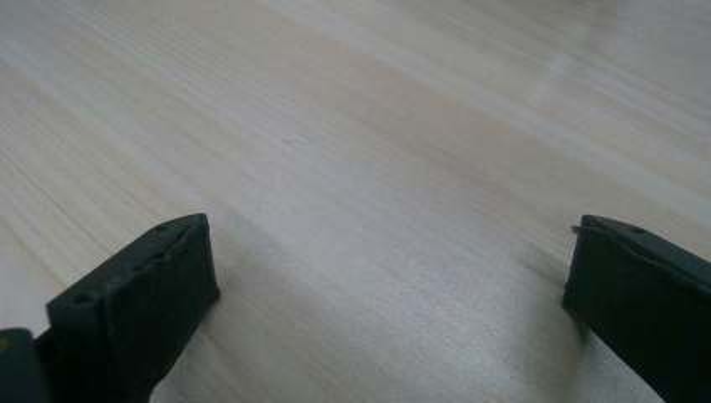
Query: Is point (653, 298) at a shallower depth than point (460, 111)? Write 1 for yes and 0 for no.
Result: 1
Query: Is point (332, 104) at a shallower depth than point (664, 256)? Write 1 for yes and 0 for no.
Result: 0
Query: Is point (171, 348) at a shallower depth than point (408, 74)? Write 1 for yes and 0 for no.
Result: 1
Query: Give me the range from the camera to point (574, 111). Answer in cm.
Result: I'd estimate 12.5 cm.
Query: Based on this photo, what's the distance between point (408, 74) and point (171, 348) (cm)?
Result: Roughly 11.3 cm in a straight line.
